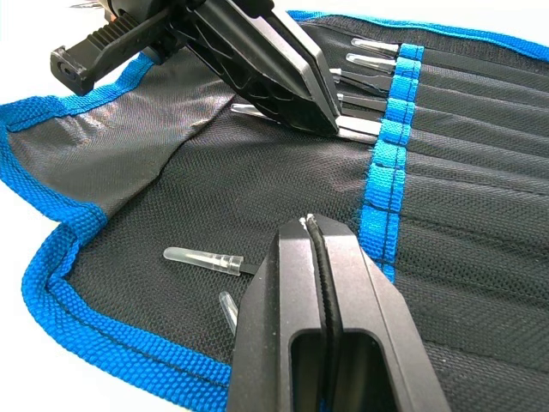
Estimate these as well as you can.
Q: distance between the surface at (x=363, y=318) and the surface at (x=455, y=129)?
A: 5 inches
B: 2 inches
A
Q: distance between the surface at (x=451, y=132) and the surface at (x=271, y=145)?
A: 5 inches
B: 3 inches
B
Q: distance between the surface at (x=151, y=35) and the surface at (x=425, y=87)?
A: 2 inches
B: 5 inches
B
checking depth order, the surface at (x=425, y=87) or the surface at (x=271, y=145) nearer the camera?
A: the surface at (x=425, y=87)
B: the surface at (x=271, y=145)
B
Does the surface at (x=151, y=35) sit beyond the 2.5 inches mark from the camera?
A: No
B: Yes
B
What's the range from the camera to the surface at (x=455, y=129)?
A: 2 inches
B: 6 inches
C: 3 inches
B
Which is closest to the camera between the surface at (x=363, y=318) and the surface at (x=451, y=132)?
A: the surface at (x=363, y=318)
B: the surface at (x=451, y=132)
A
